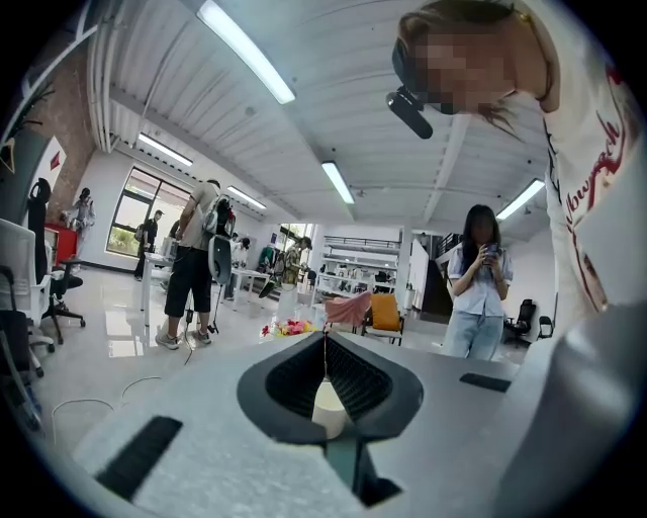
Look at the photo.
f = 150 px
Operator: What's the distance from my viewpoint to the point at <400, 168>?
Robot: It's 2.20 metres away.
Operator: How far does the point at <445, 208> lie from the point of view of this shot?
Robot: 2.94 metres.
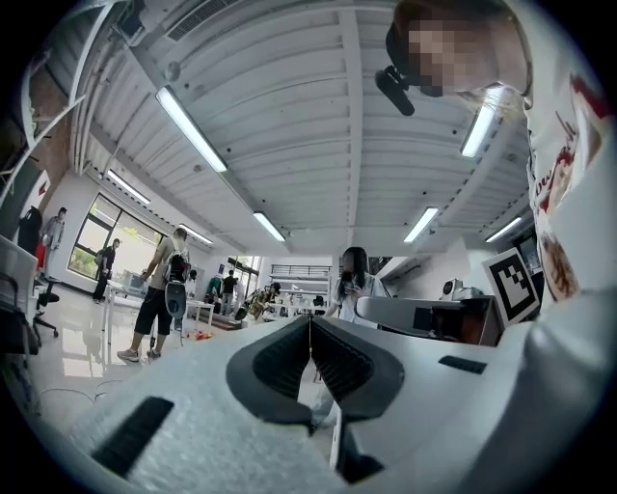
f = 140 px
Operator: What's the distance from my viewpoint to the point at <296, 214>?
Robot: It's 3.20 metres away.
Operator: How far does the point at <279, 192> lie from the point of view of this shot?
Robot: 2.55 metres.
